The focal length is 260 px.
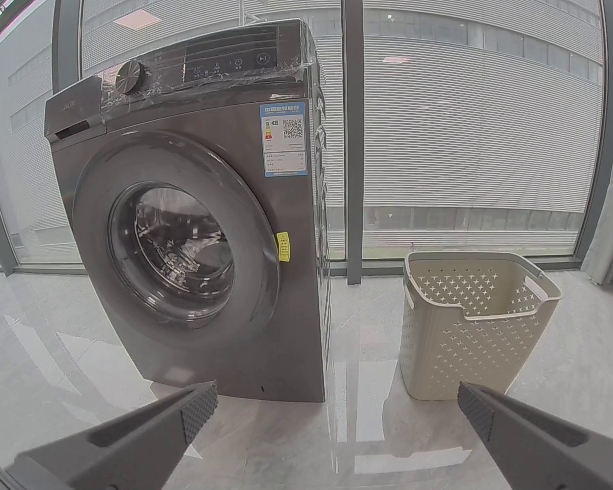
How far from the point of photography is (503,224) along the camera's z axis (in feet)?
3.672

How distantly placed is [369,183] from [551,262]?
1.206 metres

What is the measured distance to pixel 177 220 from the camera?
501 mm

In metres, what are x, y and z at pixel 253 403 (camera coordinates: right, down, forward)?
(-0.155, 0.439, 0.647)

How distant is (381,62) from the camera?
2.878 ft

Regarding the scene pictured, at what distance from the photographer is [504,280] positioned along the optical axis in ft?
2.101

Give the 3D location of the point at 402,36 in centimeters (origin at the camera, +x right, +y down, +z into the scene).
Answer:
(35.8, -83.3, 81.5)

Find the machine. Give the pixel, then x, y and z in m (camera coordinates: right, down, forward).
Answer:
(190, 222), at (-0.233, -0.045, 0.501)

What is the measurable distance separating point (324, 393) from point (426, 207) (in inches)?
36.62

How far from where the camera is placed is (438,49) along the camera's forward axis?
32.32 inches

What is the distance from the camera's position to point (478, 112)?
0.909 meters

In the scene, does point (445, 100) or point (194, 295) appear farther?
point (445, 100)

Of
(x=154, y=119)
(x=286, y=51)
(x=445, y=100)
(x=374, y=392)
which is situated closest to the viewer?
(x=286, y=51)

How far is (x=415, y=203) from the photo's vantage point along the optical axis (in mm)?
1121

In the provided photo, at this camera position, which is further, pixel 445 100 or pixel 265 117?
pixel 445 100

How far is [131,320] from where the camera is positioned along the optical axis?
1.796 ft

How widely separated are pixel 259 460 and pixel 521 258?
0.876m

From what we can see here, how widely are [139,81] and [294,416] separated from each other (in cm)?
79.6
